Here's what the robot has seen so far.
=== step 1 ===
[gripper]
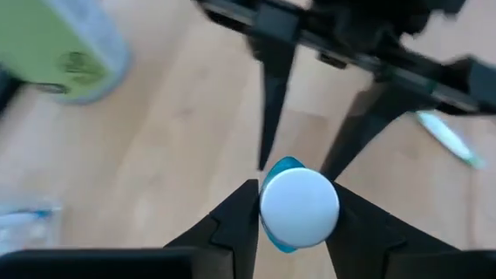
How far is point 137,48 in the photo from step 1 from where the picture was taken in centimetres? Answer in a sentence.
The depth of point 137,48 in the photo from step 1 is 34.3 centimetres.
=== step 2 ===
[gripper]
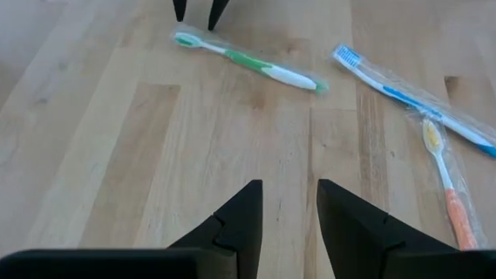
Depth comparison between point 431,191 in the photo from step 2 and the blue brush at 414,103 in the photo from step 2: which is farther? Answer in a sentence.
Between point 431,191 in the photo from step 2 and the blue brush at 414,103 in the photo from step 2, the greater distance from the camera belongs to the blue brush at 414,103 in the photo from step 2.
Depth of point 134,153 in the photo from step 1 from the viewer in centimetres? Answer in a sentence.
Along the camera's viewing axis, point 134,153 in the photo from step 1 is 29.2 centimetres out.
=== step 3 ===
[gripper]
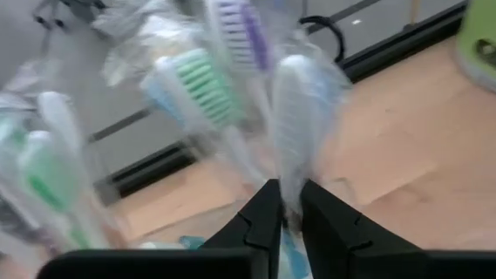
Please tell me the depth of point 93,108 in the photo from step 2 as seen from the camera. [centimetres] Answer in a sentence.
In camera coordinates, point 93,108 in the photo from step 2 has a depth of 30.4 centimetres.
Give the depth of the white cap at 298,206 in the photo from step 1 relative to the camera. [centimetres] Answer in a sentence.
The distance between the lens and the white cap at 298,206 in the photo from step 1 is 8.3 centimetres.
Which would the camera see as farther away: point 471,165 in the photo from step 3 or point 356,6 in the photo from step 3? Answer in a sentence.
Of point 471,165 in the photo from step 3 and point 356,6 in the photo from step 3, the one with the larger depth is point 356,6 in the photo from step 3.
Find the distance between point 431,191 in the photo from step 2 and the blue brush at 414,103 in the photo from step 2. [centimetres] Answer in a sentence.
In the real scene, point 431,191 in the photo from step 2 and the blue brush at 414,103 in the photo from step 2 are separated by 8.8 centimetres, point to point.
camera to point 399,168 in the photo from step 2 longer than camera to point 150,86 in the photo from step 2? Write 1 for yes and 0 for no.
0
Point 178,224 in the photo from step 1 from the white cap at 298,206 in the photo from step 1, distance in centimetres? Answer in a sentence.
Measured point to point, point 178,224 in the photo from step 1 and the white cap at 298,206 in the photo from step 1 are 20.3 centimetres apart.
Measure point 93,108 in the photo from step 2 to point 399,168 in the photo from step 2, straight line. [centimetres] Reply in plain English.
Straight-line distance, point 93,108 in the photo from step 2 to point 399,168 in the photo from step 2: 30.9 centimetres.
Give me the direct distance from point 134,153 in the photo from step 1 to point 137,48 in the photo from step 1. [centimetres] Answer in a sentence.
The actual distance between point 134,153 in the photo from step 1 and point 137,48 in the photo from step 1 is close to 13.5 centimetres.
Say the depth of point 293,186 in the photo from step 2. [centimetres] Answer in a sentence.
Point 293,186 in the photo from step 2 is at a depth of 24.7 centimetres.
